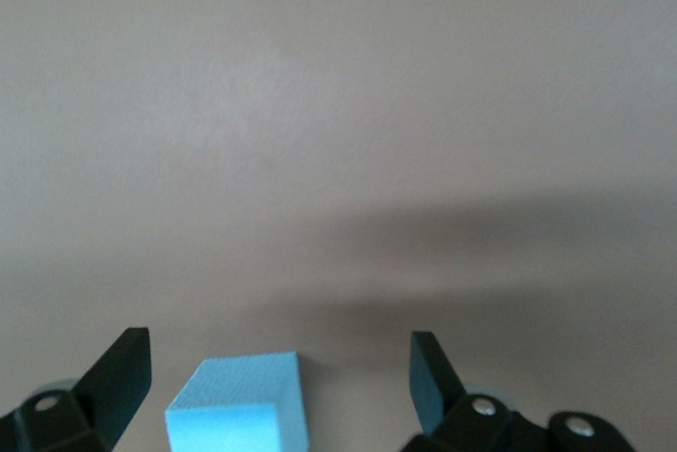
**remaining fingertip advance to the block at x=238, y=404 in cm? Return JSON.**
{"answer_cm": 5.0}

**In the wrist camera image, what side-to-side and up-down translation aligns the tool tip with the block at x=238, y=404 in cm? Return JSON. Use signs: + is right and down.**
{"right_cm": -2.6, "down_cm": 5.9}

